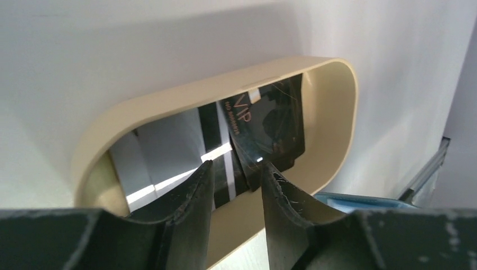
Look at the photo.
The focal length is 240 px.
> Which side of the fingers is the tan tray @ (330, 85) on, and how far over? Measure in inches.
2.8 in right
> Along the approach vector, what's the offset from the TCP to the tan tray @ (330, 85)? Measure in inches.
2.6 in
